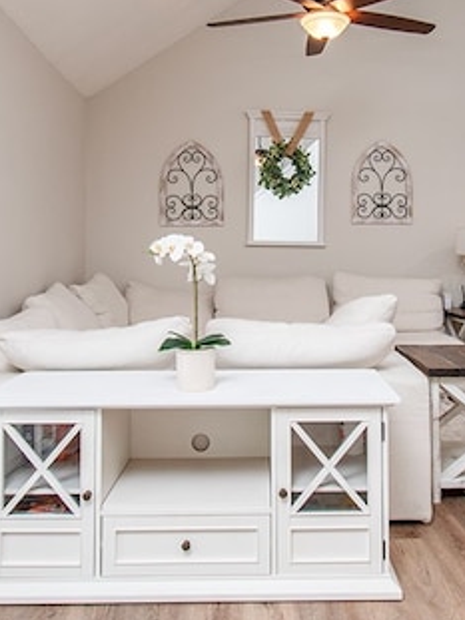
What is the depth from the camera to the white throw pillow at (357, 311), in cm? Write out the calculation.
Opposite edges: (331, 312), (397, 310)
Real size parallel to the image plane ≈ 30.4 cm
Size in the image = √((397 − 331)² + (312 − 310)²) = 66 px
Focal length ≈ 610 px
Depth = focal length × real size / size in the image = 610 × 30.4 / 66 = 281.0 cm
